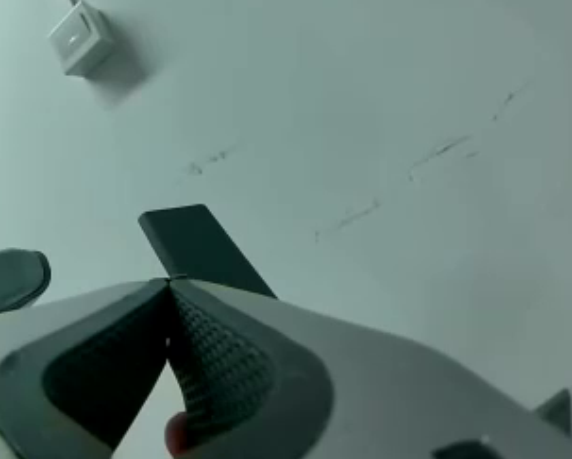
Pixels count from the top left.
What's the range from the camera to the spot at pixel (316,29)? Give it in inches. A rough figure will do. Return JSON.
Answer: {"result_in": 12}
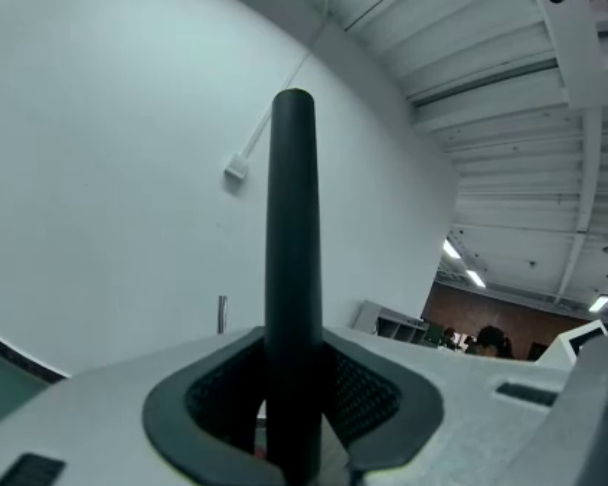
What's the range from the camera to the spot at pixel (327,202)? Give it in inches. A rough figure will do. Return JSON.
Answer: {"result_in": 47}
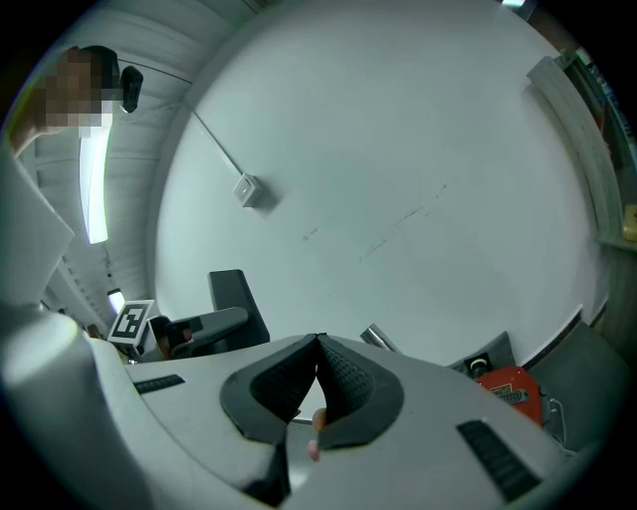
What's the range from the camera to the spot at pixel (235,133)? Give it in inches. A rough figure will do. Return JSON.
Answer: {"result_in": 19}
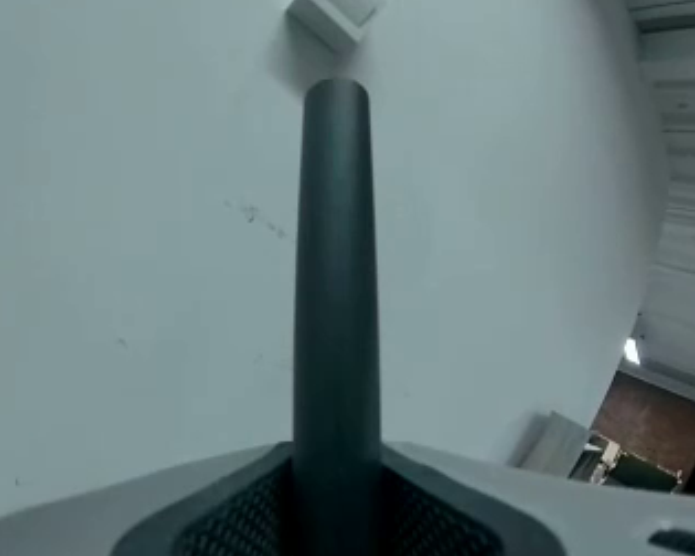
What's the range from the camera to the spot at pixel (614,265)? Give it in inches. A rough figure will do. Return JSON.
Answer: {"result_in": 44}
